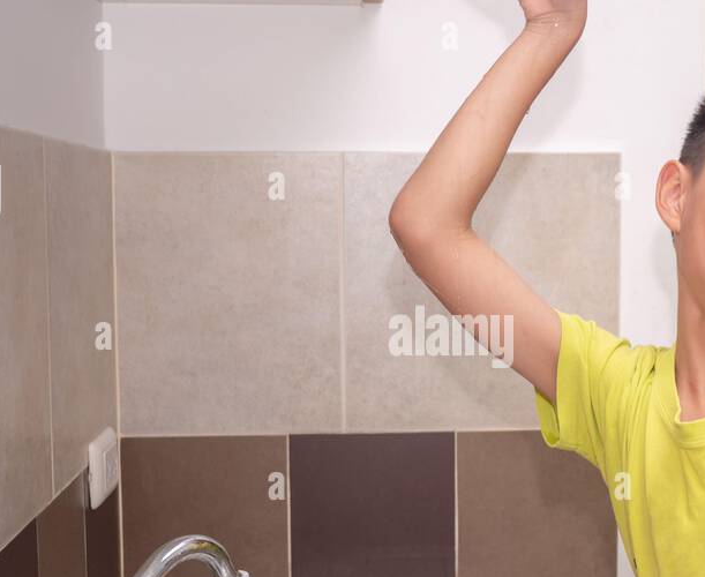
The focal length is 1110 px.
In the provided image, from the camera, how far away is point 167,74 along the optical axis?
4.43ft

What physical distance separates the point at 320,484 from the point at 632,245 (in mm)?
477

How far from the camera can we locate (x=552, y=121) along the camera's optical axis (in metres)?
1.32

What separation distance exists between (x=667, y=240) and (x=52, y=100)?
71 cm

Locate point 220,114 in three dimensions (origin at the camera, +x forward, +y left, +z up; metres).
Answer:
(1.35, 0.15, 0.20)

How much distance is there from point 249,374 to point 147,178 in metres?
0.26

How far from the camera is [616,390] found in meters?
0.98

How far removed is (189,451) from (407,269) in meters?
0.34

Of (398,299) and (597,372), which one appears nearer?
(597,372)

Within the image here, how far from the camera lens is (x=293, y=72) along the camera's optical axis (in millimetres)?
1344

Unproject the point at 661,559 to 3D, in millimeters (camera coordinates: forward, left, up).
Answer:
(922, -267, -233)

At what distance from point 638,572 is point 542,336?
0.24 m

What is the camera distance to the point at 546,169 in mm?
1312

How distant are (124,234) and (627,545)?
2.26ft

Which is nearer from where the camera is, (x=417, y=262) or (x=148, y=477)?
(x=417, y=262)

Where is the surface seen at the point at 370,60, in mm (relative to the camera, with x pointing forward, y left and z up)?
(1339, -24, 267)

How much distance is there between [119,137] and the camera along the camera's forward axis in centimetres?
135

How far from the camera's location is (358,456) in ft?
4.41

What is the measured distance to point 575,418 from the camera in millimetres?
1018

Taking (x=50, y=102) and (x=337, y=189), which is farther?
(x=337, y=189)

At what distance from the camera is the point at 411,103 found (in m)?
1.33
